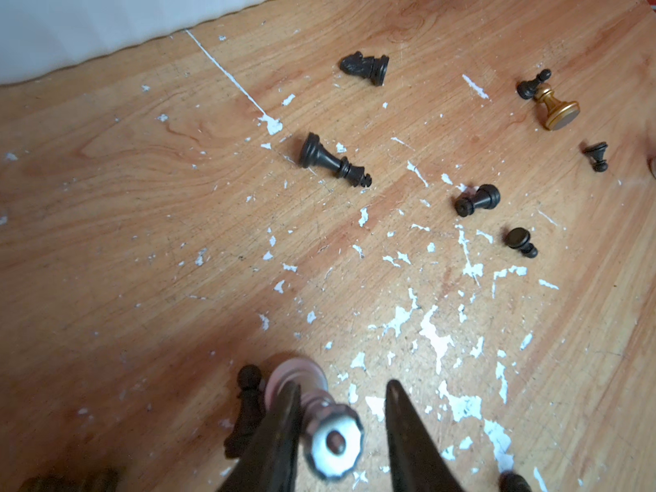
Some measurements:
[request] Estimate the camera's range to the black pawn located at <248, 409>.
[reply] Roughly 12.9 centimeters from the viewpoint.
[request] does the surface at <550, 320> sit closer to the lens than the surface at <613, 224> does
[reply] yes
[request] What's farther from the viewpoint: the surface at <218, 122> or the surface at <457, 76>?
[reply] The farther one is the surface at <457, 76>.
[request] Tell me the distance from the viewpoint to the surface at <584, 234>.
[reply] 21.8 centimeters, roughly.
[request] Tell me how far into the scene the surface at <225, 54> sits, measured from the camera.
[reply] The camera is 16.9 centimeters from the surface at <225, 54>.
